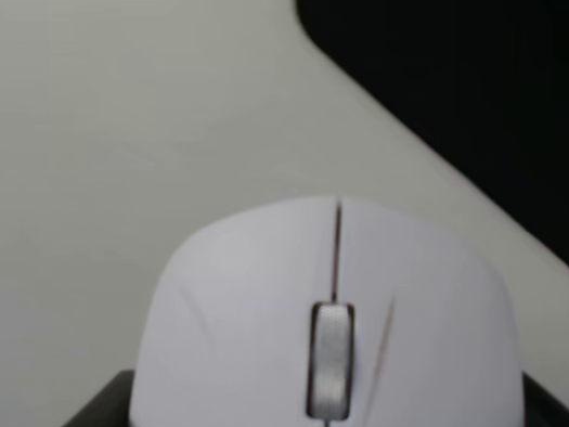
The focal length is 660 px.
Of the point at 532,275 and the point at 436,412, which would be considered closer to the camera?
the point at 436,412

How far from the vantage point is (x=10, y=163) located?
20.4cm

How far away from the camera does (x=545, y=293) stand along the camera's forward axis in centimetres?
20.7

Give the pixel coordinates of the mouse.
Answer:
(327, 343)

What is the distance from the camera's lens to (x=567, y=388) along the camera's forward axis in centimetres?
21.4

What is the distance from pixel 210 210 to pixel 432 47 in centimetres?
8.2

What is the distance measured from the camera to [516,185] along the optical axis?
0.199m

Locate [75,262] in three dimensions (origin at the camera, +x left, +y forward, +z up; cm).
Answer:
(6.6, 21.0, -1.6)

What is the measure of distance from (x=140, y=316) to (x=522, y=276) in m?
0.122

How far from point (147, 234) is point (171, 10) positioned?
0.222 feet

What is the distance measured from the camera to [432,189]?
0.663ft

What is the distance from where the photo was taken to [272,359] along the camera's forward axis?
90 millimetres

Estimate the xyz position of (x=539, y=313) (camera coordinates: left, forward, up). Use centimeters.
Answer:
(-8.1, 20.9, -3.2)

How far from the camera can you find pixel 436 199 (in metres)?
0.203

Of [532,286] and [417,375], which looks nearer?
[417,375]

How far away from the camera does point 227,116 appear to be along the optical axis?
19.9cm

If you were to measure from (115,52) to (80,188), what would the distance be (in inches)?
1.67
